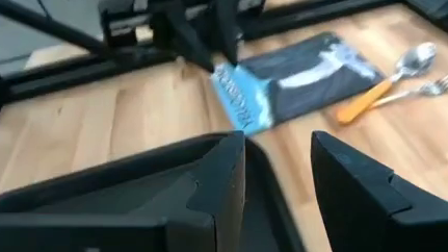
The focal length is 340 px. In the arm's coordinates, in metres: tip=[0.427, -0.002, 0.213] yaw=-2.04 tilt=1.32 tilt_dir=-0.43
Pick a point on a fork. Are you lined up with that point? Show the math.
Fork: at (441, 86)
Spot straight below the gripper: below the image
Error right in the image ≈ 0.204 m
Error up in the image ≈ 0.270 m
Image right, in the arm's axes = (cos(yaw), sin(yaw)) = (cos(-2.04), sin(-2.04)) = (-0.452, -0.892)
Image up, in the arm's axes = (-sin(yaw), cos(yaw)) = (0.892, -0.452)
Move = error right · image right + error up · image up = 0.204 · (-0.452, -0.892) + 0.270 · (0.892, -0.452) = (0.149, -0.304) m
Goal = tip + move = (0.427, -0.002) + (0.149, -0.304) = (0.576, -0.306) m
Distance to move = √(0.149² + (-0.304)²) = 0.339 m
Lined up (within 0.02 m)? 0.339 ≥ 0.02, so no
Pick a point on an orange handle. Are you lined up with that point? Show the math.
Orange handle: at (360, 104)
Spot straight below the gripper: below the image
Error right in the image ≈ 0.096 m
Error up in the image ≈ 0.249 m
Image right, in the arm's axes = (cos(yaw), sin(yaw)) = (cos(-2.04), sin(-2.04)) = (-0.452, -0.892)
Image up, in the arm's axes = (-sin(yaw), cos(yaw)) = (0.892, -0.452)
Move = error right · image right + error up · image up = 0.096 · (-0.452, -0.892) + 0.249 · (0.892, -0.452) = (0.179, -0.198) m
Goal = tip + move = (0.427, -0.002) + (0.179, -0.198) = (0.606, -0.200) m
Distance to move = √(0.179² + (-0.198)²) = 0.267 m
Lined up (within 0.02 m)? 0.267 ≥ 0.02, so no
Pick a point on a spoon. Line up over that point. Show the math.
Spoon: at (413, 66)
Spot straight below the gripper: below the image
Error right in the image ≈ 0.181 m
Error up in the image ≈ 0.306 m
Image right, in the arm's axes = (cos(yaw), sin(yaw)) = (cos(-2.04), sin(-2.04)) = (-0.452, -0.892)
Image up, in the arm's axes = (-sin(yaw), cos(yaw)) = (0.892, -0.452)
Move = error right · image right + error up · image up = 0.181 · (-0.452, -0.892) + 0.306 · (0.892, -0.452) = (0.191, -0.300) m
Goal = tip + move = (0.427, -0.002) + (0.191, -0.300) = (0.618, -0.302) m
Distance to move = √(0.191² + (-0.300)²) = 0.356 m
Lined up before moving (within 0.02 m)? 0.356 ≥ 0.02, so no
